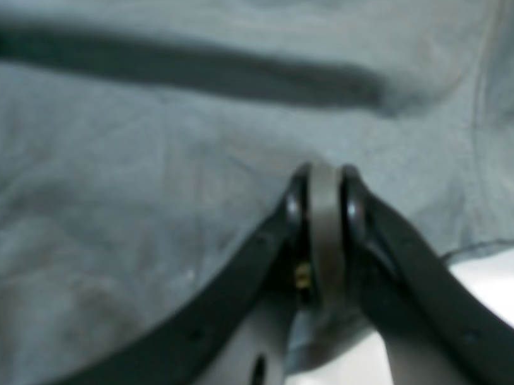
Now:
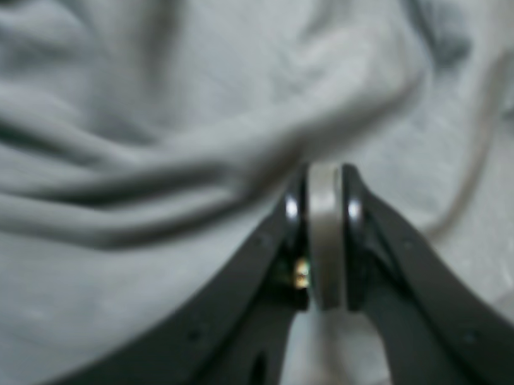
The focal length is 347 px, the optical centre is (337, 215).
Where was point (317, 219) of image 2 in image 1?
moved
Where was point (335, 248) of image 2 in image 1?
moved
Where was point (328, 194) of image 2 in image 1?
moved
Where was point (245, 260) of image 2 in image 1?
on the gripper
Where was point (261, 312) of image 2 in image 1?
on the gripper
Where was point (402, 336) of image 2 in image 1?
on the gripper
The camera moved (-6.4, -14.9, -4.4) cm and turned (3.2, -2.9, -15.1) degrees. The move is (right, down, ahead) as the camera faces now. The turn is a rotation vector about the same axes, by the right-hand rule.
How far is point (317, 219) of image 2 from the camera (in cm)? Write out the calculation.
In image 1: it moved, so can't triangulate
Estimated depth: about 9.1 cm
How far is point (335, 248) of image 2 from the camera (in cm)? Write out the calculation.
In image 1: it moved, so can't triangulate
Estimated depth: about 9.3 cm
